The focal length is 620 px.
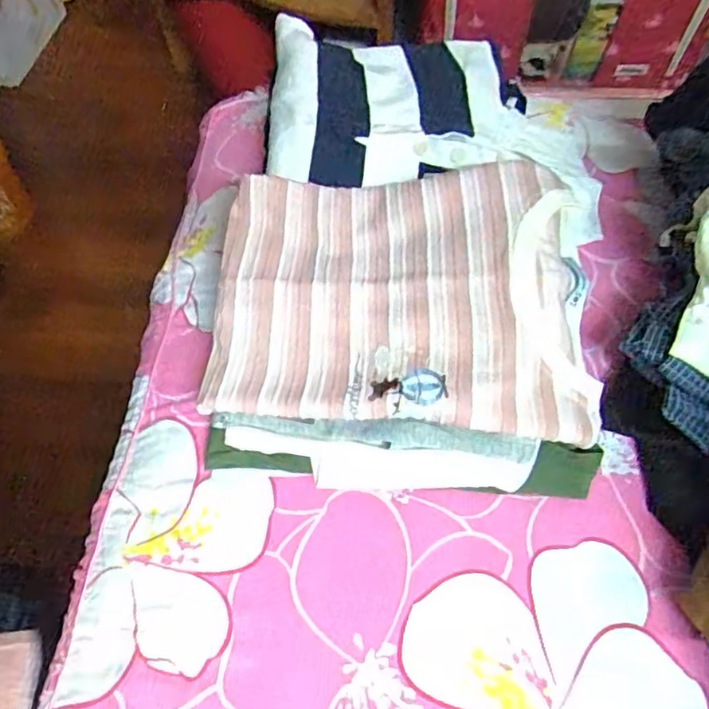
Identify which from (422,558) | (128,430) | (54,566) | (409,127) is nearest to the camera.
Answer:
(422,558)

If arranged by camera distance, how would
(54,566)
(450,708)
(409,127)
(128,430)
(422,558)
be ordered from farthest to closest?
(54,566) → (409,127) → (128,430) → (422,558) → (450,708)

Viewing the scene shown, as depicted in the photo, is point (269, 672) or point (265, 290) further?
point (265, 290)

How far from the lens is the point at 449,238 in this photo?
54.4cm

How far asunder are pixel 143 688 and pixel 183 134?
5.125ft

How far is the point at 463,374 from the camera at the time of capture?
489mm

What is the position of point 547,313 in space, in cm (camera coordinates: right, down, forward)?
(16.3, -3.5, 52.0)

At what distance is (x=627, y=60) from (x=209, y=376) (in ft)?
3.61

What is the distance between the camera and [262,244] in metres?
0.57

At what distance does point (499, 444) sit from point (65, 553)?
90.0 centimetres

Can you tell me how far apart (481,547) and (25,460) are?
3.025 feet

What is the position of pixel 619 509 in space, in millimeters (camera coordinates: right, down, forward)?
(221, 129, 514)

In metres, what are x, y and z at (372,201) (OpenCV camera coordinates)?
(0.017, -0.146, 0.592)

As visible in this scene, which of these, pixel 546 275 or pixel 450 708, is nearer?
pixel 450 708

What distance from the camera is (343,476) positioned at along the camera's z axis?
0.52 m

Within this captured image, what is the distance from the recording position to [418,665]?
46.4cm

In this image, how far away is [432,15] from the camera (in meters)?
1.15

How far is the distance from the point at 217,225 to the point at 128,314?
732mm

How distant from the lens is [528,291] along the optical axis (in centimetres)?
52.3

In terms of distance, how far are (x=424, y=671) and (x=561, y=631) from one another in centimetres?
11.1

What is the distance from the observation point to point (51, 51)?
177.8 cm

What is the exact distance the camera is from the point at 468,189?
0.56 m
